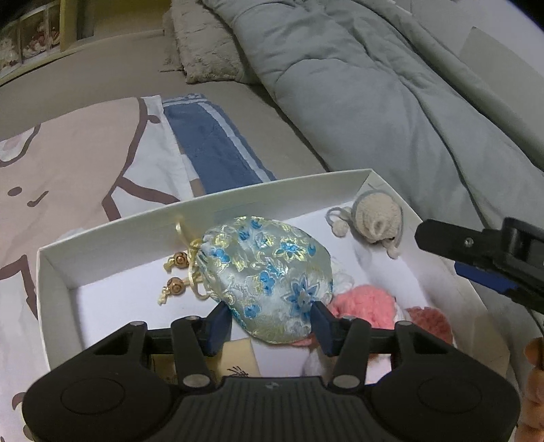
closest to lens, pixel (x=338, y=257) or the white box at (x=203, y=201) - the white box at (x=203, y=201)
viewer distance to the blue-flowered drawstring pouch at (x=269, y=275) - 157 mm
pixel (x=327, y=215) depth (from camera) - 255 mm
